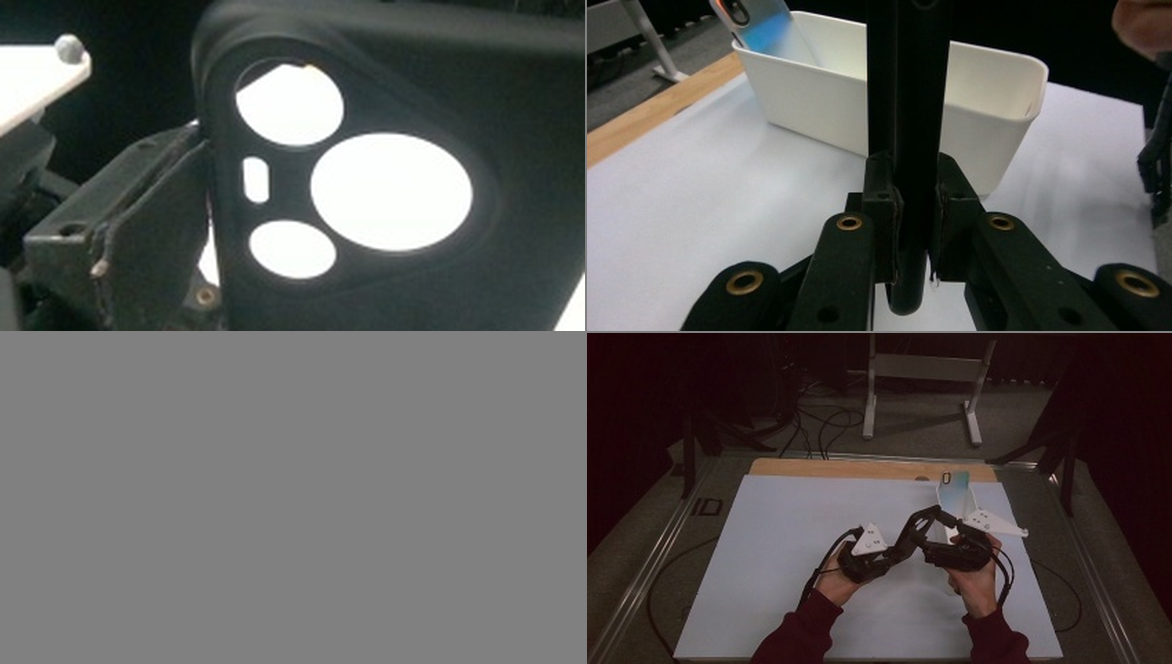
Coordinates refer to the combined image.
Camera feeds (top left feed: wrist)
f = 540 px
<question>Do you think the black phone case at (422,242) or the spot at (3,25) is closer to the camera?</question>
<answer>The black phone case at (422,242)</answer>
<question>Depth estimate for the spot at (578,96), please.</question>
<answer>About 8.8 centimetres</answer>
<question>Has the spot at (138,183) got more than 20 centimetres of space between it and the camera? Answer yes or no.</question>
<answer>No</answer>
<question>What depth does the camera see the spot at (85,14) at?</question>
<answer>About 115.4 centimetres</answer>
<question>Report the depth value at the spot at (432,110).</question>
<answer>About 9.6 centimetres</answer>
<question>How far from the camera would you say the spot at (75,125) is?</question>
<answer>About 121.7 centimetres</answer>
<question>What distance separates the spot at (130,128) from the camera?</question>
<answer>About 130.7 centimetres</answer>
